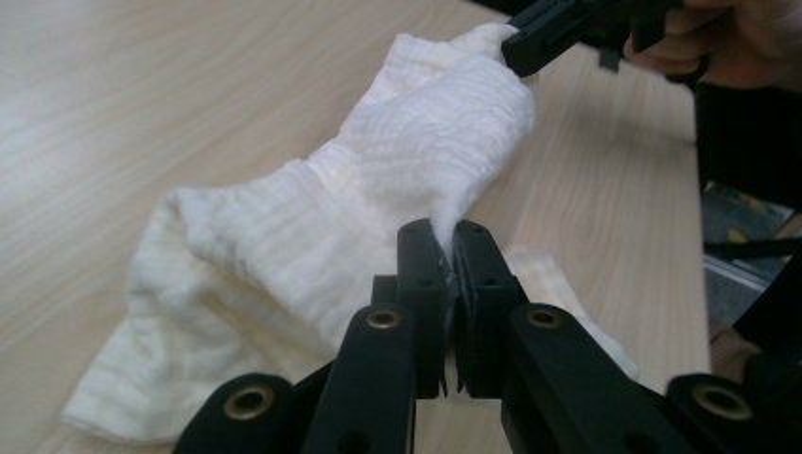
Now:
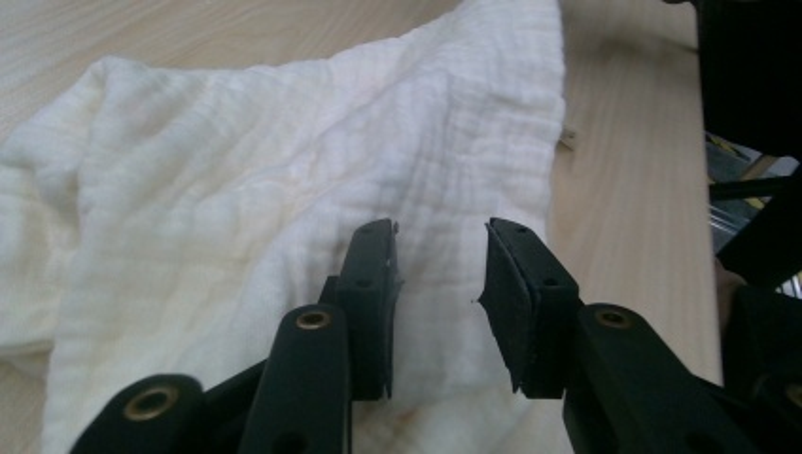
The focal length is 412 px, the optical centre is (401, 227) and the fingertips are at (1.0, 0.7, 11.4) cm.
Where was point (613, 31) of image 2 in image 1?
[615, 127]
